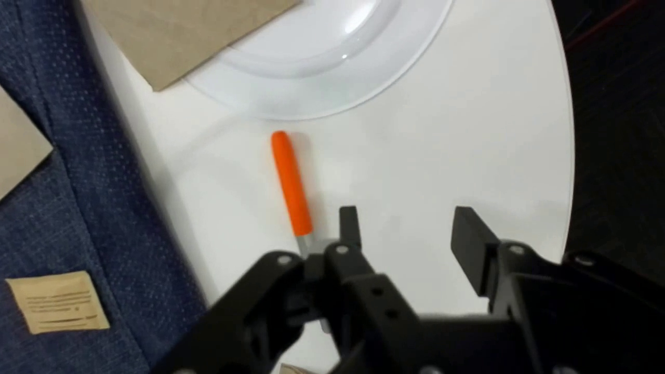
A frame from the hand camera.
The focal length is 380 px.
> What's the distance to the point at column 586, row 157 from the camera position?
940 mm
> Is the point at column 505, row 298 nearer to the camera than the point at column 424, row 129, or the other way round?
the point at column 505, row 298
> I'd like the distance from the camera to the point at column 460, row 313.
250 mm
> Find the depth of the point at column 50, row 48.
203 mm
> If I'm looking through this camera, how far away is the point at column 38, row 135?
231 mm
> depth of the point at column 575, row 50
867 mm
